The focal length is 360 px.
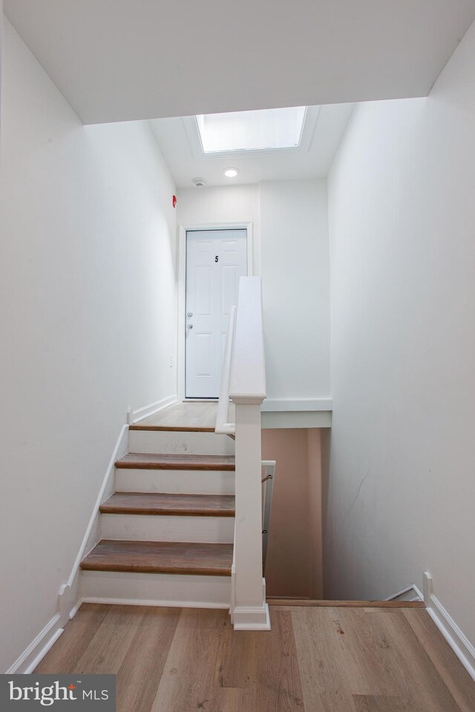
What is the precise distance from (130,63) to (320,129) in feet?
6.70

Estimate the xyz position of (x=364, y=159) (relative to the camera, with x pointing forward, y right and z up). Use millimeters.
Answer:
(2371, 830, 1293)

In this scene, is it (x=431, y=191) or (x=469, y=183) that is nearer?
(x=469, y=183)

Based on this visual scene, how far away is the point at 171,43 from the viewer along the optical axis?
126 cm

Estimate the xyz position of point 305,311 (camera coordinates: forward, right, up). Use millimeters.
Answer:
(3547, 666, 441)

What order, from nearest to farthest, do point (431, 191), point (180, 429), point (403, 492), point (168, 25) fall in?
point (168, 25) < point (431, 191) < point (403, 492) < point (180, 429)

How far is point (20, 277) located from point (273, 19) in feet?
3.93

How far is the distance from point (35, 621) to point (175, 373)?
8.61ft

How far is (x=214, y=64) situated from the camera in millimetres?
1348

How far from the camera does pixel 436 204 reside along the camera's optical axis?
4.71 ft

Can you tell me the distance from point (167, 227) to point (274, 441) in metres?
2.69

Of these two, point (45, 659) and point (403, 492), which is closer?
point (45, 659)

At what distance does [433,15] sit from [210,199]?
294 cm

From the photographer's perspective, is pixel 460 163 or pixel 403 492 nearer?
pixel 460 163

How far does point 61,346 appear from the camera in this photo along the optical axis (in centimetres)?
152

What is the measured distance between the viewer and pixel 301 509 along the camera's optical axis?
418cm

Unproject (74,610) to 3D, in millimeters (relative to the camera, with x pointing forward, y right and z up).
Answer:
(1547, -697, -1091)

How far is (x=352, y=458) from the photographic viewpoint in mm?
2627

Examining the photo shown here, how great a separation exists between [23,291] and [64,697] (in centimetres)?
127

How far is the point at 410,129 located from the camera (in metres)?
1.66

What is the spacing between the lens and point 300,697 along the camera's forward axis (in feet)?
3.65

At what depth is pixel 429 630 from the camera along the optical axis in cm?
137

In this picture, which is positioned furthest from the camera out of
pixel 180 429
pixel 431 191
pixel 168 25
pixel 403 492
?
pixel 180 429
